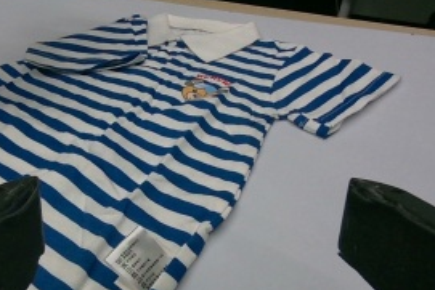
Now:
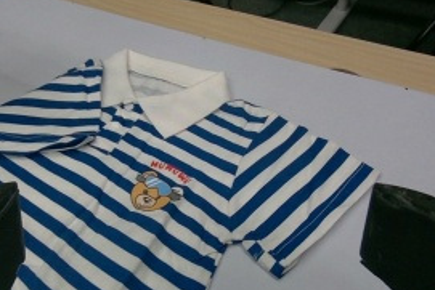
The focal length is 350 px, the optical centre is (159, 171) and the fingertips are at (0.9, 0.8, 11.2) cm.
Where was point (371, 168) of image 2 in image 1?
[392, 74]
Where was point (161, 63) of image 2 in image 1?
[197, 20]
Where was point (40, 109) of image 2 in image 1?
[94, 42]
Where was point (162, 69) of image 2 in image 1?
[199, 23]
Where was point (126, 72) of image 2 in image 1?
[167, 26]
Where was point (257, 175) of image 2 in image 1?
[293, 80]
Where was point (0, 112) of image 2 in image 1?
[58, 41]
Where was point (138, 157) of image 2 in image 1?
[185, 72]
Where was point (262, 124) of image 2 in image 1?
[292, 51]
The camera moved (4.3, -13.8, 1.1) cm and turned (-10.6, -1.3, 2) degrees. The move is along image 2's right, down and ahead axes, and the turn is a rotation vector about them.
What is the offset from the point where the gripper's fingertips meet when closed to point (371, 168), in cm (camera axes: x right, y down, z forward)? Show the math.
Match in image 1: (392, 74)
Lens distortion: small
Corrected for the turn = (392, 74) rotated by (10.6, 1.3, -2) degrees = (417, -12)
Shift in y = -12 − 168 = -180 px
Pixels from centre = -12 − 171 = -183 px
Depth = (focal length × move down − pixels from centre × move ahead) / shift = (350 × (-13.8) − (-183) × 1.1) / (-180) = (-4830 − (-201.3)) / (-180) = -4628.7 / (-180) = 25.7 cm
Right of the camera ≈ 15.8 cm
Down from the camera ≈ -0.3 cm
From the fingertips = (right, down, depth) − fingertips = (15.8, -0.3, 25.7) − (0.9, 0.8, 11.2) = (14.9, -1.1, 14.5) cm
Would closing now pinch that exact spot? no
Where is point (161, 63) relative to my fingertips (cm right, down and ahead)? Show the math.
Match in image 1: (197, 20)
Lens distortion: small
Corrected for the turn = (197, 20) rotated by (10.6, 1.3, -2) degrees = (202, -67)
Shift in y = -67 − 63 = -130 px
Pixels from centre = -67 − 171 = -238 px
Depth = (focal length × move down − pixels from centre × move ahead) / shift = (350 × (-13.8) − (-238) × 1.1) / (-130) = (-4830 − (-261.8)) / (-130) = -4568.2 / (-130) = 35.1 cm
Right of the camera = (x − centre x) × depth / focal length = (161 − 159) × 35.1 / 350 = 0.2 cm
Down from the camera = (y − centre y) × depth / focal length = (63 − 171) × 35.1 / 350 = -10.8 cm
From the fingertips = (right, down, depth) − fingertips = (0.2, -10.8, 35.1) − (0.9, 0.8, 11.2) = (-0.7, -11.6, 23.9) cm
Would closing now pinch that exact spot? no
